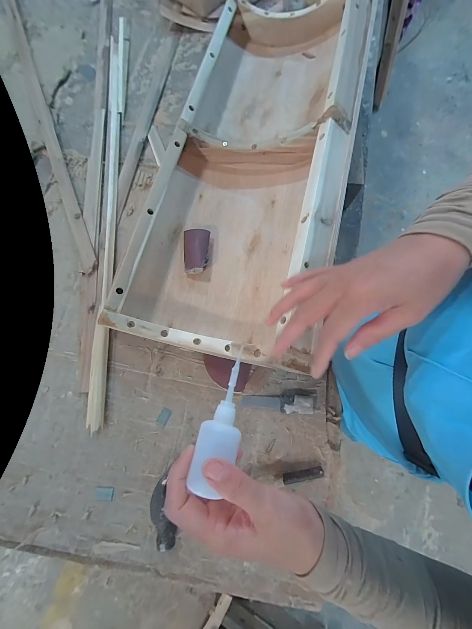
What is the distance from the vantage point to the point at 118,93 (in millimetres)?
508

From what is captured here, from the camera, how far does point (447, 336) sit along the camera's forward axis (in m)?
0.187

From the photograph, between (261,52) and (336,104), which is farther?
(261,52)

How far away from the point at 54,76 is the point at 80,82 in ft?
0.161

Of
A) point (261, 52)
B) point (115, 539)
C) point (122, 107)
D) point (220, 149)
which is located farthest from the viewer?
point (261, 52)

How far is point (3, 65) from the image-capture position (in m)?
0.519

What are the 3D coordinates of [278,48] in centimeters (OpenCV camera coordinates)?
(9.1, -57.5, 54.2)

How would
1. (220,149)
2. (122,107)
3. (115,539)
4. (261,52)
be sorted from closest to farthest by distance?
(115,539) → (220,149) → (122,107) → (261,52)

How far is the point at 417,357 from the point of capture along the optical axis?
0.662ft

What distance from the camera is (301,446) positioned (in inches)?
14.69

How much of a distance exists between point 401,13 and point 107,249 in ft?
6.206

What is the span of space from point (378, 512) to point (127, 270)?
1.406m

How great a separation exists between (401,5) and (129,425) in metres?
2.068

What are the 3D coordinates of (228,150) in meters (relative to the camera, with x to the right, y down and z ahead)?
(-0.014, -0.286, 0.436)

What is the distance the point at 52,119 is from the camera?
19.43 inches

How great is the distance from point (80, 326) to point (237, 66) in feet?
1.970

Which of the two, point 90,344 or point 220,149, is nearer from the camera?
point 90,344

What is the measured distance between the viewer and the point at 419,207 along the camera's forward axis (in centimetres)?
142.0

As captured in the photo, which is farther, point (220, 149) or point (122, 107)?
point (122, 107)

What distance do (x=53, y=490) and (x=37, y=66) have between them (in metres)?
0.784

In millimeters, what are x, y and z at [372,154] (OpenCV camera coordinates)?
(818, -961, 1502)

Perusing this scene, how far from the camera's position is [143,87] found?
525 millimetres

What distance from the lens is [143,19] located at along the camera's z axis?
0.569m
